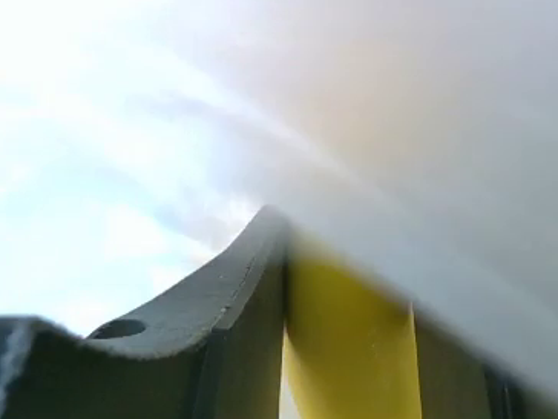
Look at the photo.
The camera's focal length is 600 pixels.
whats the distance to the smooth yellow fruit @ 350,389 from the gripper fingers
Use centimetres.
About 4.3 centimetres.
